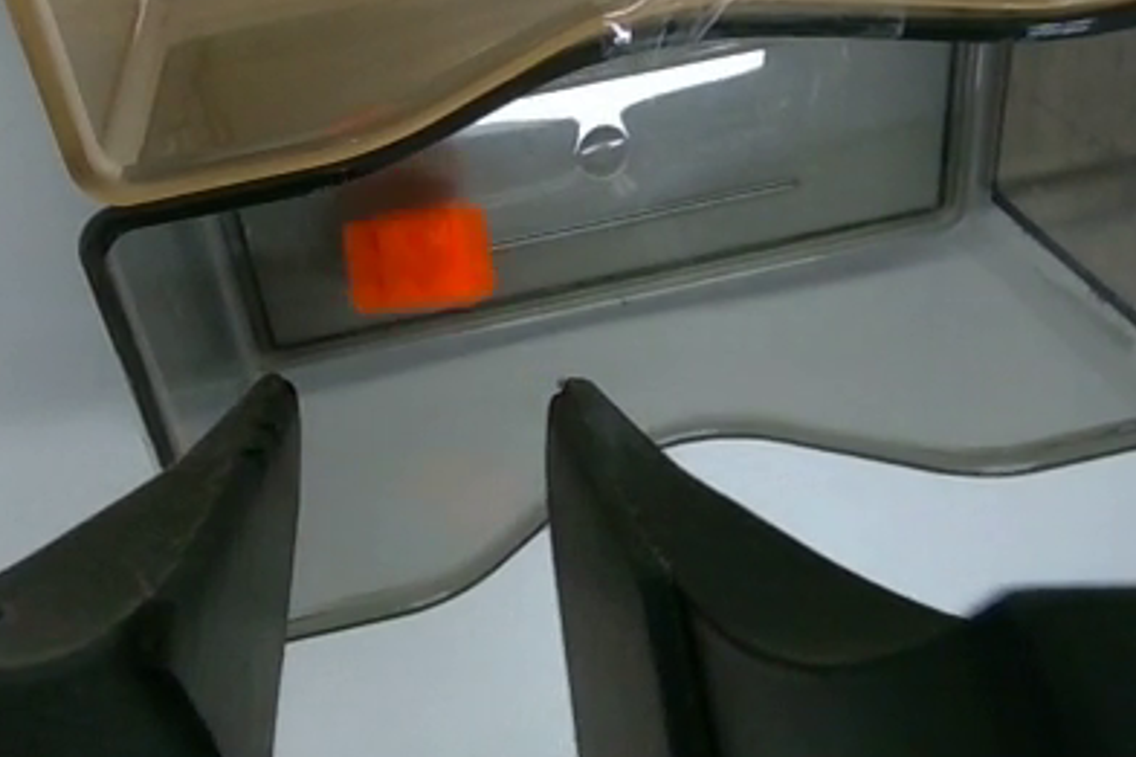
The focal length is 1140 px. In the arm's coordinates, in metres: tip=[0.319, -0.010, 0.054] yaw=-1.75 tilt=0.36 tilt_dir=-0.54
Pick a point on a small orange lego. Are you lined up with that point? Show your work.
Small orange lego: at (412, 262)
Spot straight below the gripper: (373, 174)
Error right in the image ≈ 0.006 m
Error up in the image ≈ -0.016 m
Image right, in the arm's axes = (cos(yaw), sin(yaw)) = (cos(-1.75), sin(-1.75)) = (-0.178, -0.984)
Image up, in the arm's axes = (-sin(yaw), cos(yaw)) = (0.984, -0.178)
Move = error right × image right + error up × image up = 0.006 × (-0.178, -0.984) + (-0.016) × (0.984, -0.178) = (-0.017, -0.003) m
Target = tip + move = (0.319, -0.010) + (-0.017, -0.003) = (0.302, -0.013) m
Length of the move = √((-0.017)² + (-0.003)²) = 0.017 m
Lined up (within 0.02 m)? 0.017 < 0.02, so yes
